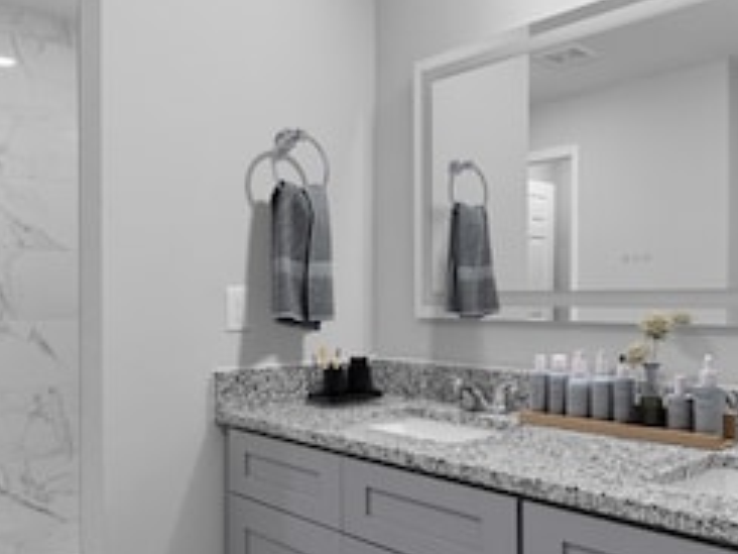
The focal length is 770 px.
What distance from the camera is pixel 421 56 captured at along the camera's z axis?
7.72 feet

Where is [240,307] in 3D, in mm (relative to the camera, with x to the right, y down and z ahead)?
(-351, 86, 2138)

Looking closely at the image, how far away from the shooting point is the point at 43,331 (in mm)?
3415

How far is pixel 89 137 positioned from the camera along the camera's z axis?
6.26 feet

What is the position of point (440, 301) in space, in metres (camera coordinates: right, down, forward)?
(0.22, 0.07, 2.28)

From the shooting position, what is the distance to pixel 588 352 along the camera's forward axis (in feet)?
6.30

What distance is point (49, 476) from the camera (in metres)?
3.42

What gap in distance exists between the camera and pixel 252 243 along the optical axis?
85.9 inches

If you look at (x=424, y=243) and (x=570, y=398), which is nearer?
(x=570, y=398)

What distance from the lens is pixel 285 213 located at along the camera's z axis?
2.12 metres

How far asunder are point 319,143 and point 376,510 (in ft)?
3.86

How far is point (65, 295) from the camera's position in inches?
136

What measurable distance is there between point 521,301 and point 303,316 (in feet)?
1.97

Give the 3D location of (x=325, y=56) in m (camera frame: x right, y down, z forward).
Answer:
(-0.13, -0.67, 2.37)

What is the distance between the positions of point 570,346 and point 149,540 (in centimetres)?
118

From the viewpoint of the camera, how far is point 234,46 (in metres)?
2.14

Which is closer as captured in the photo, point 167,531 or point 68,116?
point 167,531

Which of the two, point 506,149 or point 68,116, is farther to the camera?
point 68,116

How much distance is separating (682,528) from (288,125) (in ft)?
5.19

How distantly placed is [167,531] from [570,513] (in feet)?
3.79

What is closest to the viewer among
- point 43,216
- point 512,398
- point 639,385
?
point 639,385

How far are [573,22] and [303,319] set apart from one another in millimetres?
1049

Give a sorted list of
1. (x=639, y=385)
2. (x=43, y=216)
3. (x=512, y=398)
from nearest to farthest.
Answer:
(x=639, y=385)
(x=512, y=398)
(x=43, y=216)
